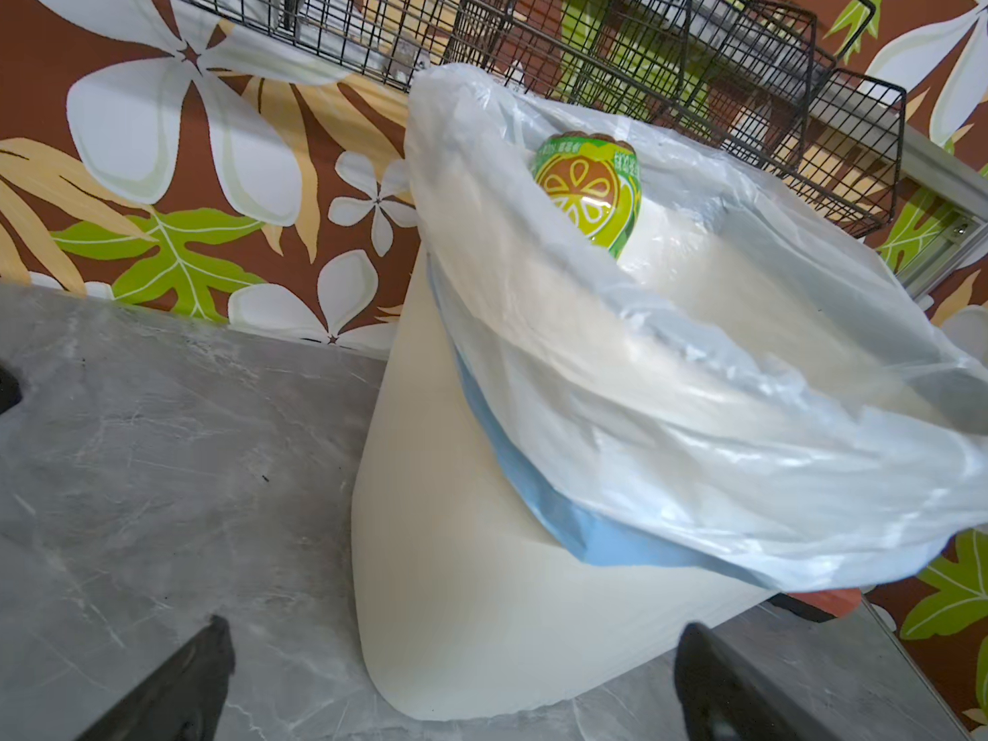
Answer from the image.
To point right at the crinkled translucent bag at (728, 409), the image-frame shift for the gripper is up.
Relative to the end effector, the crinkled translucent bag falls on the right.
From where the picture was taken, the crinkled translucent bag is about 3.4 inches away.
